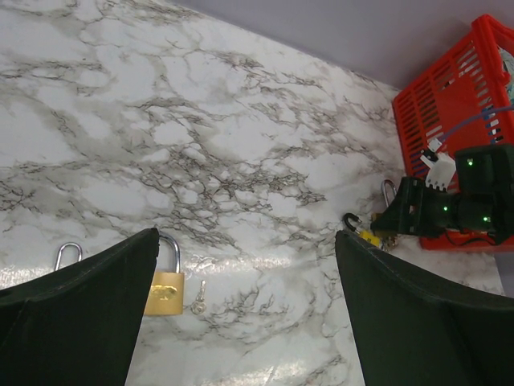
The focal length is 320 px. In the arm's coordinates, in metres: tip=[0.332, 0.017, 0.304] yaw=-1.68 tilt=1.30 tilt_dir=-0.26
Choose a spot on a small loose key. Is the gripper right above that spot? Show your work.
Small loose key: pixel (198, 301)
Where the gripper would land: (139, 290)
Error right in the picture: about 0.077 m
Error up in the picture: about -0.012 m
Picture right, in the arm's axes = (cos(yaw), sin(yaw)) = (cos(-1.68), sin(-1.68)) = (-0.109, -0.994)
Picture up, in the arm's axes = (-sin(yaw), cos(yaw)) = (0.994, -0.109)
Move = error right * picture right + error up * picture up = 0.077 * (-0.109, -0.994) + (-0.012) * (0.994, -0.109) = (-0.020, -0.075) m
New position = tip + move = (0.332, 0.017) + (-0.020, -0.075) = (0.312, -0.058) m
Length of the move = sqrt((-0.020)^2 + (-0.075)^2) = 0.078 m
Lined up (within 0.02 m)? 0.078 >= 0.02, so no
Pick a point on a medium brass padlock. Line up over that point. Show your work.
Medium brass padlock: pixel (165, 290)
Where the gripper would land: (139, 290)
Error right in the picture: about 0.027 m
Error up in the picture: about -0.001 m
Picture right, in the arm's axes = (cos(yaw), sin(yaw)) = (cos(-1.68), sin(-1.68)) = (-0.109, -0.994)
Picture up, in the arm's axes = (-sin(yaw), cos(yaw)) = (0.994, -0.109)
Move = error right * picture right + error up * picture up = 0.027 * (-0.109, -0.994) + (-0.001) * (0.994, -0.109) = (-0.004, -0.027) m
New position = tip + move = (0.332, 0.017) + (-0.004, -0.027) = (0.328, -0.010) m
Length of the move = sqrt((-0.004)^2 + (-0.027)^2) = 0.027 m
Lined up before the move (within 0.02 m)? 0.027 >= 0.02, so no
